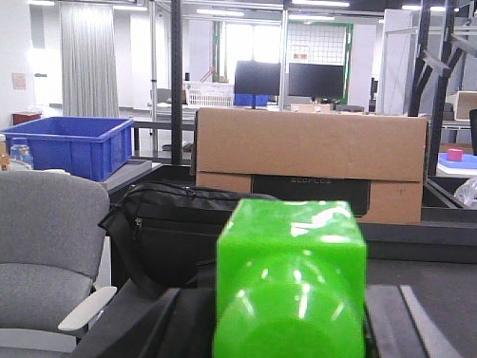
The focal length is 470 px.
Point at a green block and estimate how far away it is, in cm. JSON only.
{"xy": [289, 348], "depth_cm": 7.7}
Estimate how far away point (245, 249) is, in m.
0.089
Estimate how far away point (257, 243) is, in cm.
8.9
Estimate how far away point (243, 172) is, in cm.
93.1
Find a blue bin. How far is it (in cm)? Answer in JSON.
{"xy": [68, 145], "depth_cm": 147.7}
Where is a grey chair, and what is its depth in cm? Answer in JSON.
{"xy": [36, 235], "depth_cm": 120.0}
